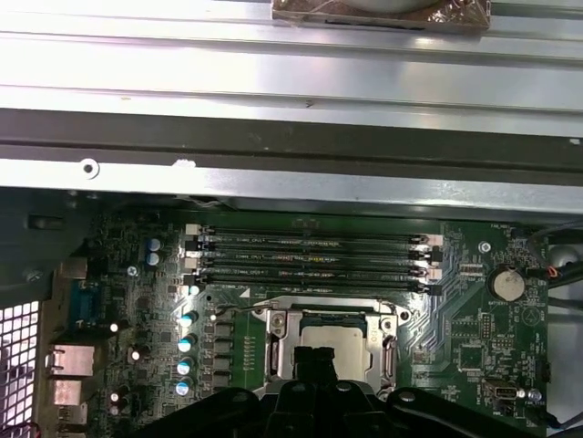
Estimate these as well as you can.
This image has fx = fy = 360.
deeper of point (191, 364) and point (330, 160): point (191, 364)
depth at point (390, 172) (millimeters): 87
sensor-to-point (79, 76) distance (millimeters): 261
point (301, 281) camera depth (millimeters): 232
